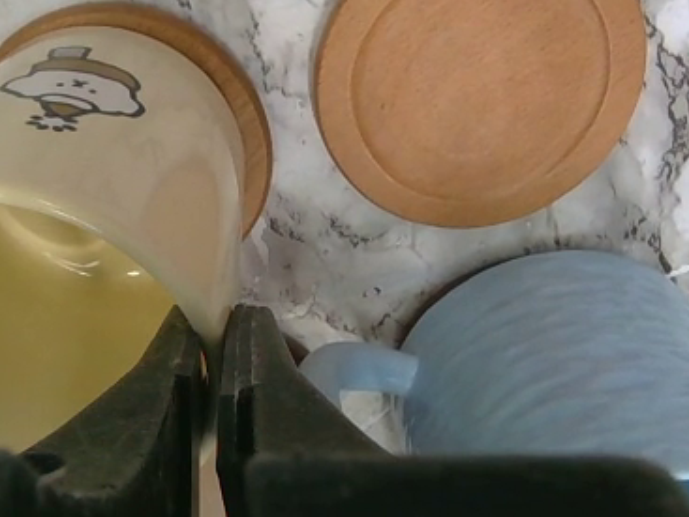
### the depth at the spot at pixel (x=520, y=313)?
21.4 centimeters

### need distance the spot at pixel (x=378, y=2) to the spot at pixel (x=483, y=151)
5.4 centimeters

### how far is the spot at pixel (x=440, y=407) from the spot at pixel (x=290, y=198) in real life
7.5 centimeters

